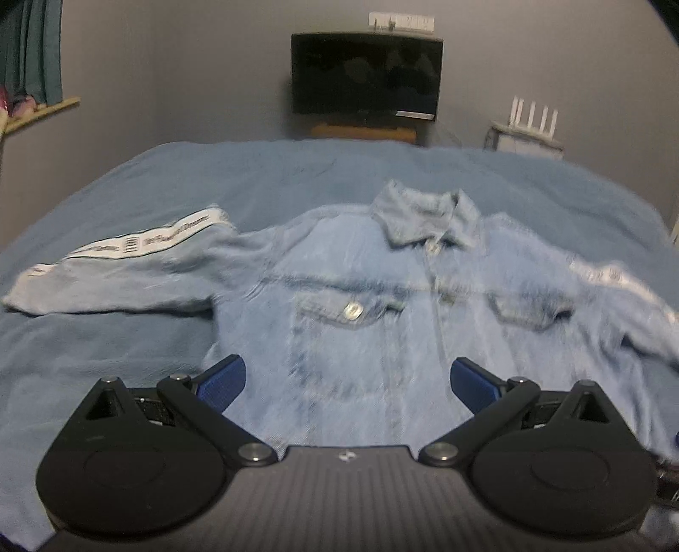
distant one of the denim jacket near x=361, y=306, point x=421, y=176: Point x=421, y=176
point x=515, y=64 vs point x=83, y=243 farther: Point x=515, y=64
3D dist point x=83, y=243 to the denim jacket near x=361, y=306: 21 inches
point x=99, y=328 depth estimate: 12 inches
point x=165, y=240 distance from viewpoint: 17 inches
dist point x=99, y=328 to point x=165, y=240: 7 inches
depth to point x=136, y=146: 66 inches
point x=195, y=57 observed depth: 59 inches
